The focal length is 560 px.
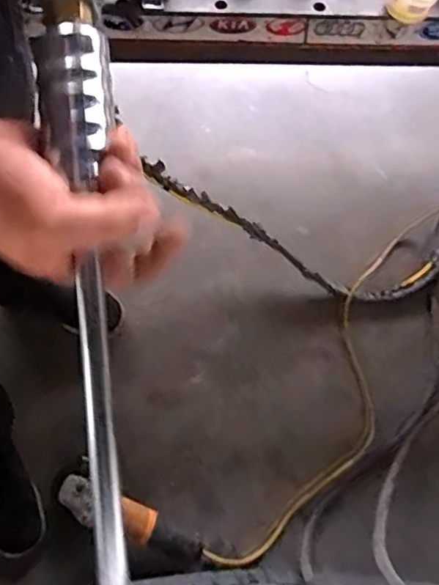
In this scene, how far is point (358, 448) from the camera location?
48.54 inches

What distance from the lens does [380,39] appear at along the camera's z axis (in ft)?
3.169

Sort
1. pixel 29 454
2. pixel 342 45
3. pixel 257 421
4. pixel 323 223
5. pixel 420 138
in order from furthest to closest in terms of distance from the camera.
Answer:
pixel 420 138 → pixel 323 223 → pixel 257 421 → pixel 29 454 → pixel 342 45

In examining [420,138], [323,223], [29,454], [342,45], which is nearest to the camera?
[342,45]

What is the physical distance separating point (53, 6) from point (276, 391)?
1.039 m

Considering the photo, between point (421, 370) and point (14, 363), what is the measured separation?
2.826 ft

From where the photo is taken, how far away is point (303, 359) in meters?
1.275

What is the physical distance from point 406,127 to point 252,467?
3.177ft

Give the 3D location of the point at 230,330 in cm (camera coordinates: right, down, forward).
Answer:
(2.1, 7.7, 125.9)

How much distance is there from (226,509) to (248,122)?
910mm

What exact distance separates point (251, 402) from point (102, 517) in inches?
37.16

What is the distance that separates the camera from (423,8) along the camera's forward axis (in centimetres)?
83.3

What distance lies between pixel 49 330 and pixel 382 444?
724 mm

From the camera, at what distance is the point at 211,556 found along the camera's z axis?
109.5cm

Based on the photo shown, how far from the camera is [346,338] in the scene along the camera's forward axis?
1291 mm

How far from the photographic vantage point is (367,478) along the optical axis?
47.76 inches

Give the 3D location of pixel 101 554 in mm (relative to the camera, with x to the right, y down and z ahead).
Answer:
(-62, 133, 308)

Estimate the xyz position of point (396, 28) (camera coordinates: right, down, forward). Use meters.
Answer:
(0.310, -0.461, 0.938)

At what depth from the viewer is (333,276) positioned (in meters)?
1.310

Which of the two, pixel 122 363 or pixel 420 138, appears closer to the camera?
pixel 122 363

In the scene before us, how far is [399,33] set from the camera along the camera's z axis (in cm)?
94.5

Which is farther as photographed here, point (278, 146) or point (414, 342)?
point (278, 146)
